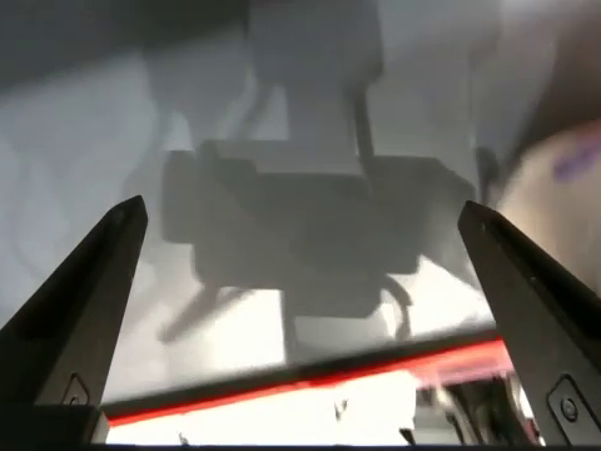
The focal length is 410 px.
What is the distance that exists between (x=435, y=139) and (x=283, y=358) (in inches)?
4.03

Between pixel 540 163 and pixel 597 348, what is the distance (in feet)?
0.281

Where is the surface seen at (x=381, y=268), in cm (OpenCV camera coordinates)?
(3.1, 1.7, 16.2)

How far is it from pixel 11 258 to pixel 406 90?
6.58 inches

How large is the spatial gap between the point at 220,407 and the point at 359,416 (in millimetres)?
58

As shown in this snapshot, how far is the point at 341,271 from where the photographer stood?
162 mm

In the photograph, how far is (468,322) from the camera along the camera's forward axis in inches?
6.46

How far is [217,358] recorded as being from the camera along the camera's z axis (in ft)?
0.538

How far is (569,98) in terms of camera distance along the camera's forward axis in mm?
156

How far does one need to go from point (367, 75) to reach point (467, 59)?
0.036 metres

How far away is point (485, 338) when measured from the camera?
165 mm

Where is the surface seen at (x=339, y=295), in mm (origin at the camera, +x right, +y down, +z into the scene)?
(15, 27, 163)

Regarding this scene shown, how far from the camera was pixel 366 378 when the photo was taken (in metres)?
0.166

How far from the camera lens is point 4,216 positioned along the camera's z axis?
0.158m

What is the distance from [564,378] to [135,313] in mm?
141

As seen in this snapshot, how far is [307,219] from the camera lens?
0.160m

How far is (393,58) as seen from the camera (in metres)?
0.153

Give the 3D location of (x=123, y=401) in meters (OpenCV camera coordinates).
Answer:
(-0.074, 0.073, 0.167)
